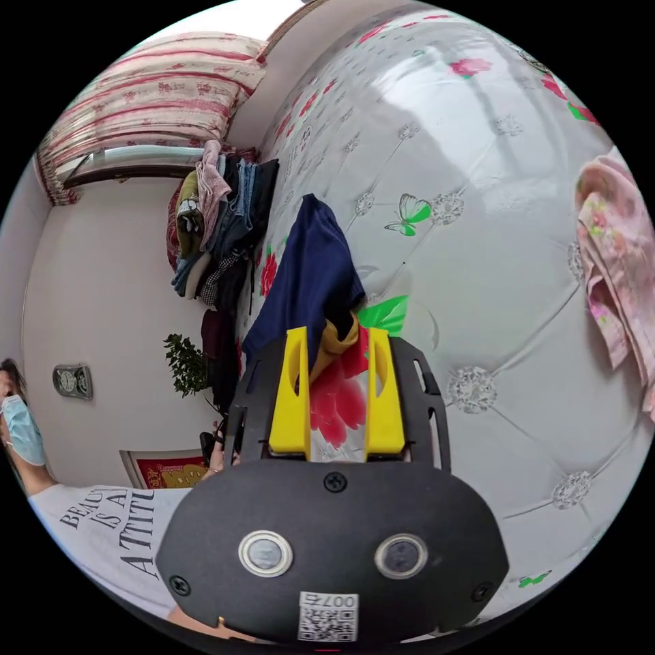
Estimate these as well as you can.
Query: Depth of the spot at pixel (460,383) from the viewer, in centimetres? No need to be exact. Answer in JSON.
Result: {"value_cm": 15}
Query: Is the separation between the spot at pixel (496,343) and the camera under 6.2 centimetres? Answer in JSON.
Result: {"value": false}
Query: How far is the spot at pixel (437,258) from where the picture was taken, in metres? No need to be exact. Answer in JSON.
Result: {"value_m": 0.17}
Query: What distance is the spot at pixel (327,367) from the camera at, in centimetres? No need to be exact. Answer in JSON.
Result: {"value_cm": 31}
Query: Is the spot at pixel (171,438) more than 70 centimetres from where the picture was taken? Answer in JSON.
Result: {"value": true}
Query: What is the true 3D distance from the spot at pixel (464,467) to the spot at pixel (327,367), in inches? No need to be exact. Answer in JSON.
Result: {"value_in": 9}
